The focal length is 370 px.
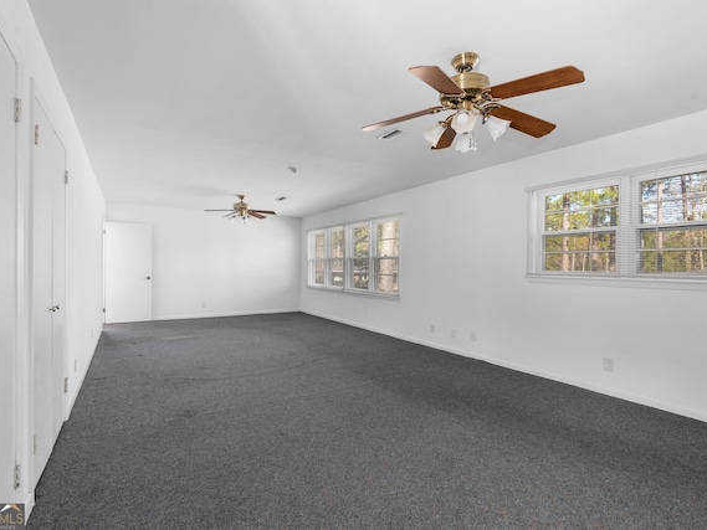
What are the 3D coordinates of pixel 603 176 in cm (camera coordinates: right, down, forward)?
(243, -86, 365)

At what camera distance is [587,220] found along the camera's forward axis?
3874 millimetres

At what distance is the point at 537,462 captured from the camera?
2339 millimetres

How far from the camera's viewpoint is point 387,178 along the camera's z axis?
5231 mm

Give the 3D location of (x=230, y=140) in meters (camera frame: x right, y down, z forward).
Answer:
(-1.25, -1.26, 3.69)

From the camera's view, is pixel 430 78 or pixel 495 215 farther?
pixel 495 215

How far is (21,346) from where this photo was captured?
162 centimetres

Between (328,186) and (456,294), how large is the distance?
2.53m

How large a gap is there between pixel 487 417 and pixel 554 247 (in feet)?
7.11

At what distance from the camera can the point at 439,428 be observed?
2.77 meters

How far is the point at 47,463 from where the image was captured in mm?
2147

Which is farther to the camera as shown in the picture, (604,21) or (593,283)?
(593,283)

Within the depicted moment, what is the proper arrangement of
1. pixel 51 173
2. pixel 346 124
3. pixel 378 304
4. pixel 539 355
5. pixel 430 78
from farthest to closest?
pixel 378 304, pixel 539 355, pixel 346 124, pixel 51 173, pixel 430 78

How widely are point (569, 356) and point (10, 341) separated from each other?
4419mm

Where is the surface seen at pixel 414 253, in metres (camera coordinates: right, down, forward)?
(0.95, -0.18, 5.85)

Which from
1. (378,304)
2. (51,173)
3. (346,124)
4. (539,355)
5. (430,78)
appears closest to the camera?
(430,78)

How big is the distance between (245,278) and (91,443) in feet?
21.0

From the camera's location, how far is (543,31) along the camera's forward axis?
2.03 meters

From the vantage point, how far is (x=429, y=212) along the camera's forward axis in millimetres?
5588

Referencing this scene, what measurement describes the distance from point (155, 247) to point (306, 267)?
11.2 feet

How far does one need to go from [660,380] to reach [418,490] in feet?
8.65

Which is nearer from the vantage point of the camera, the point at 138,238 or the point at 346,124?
the point at 346,124

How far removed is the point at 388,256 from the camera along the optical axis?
21.4 ft
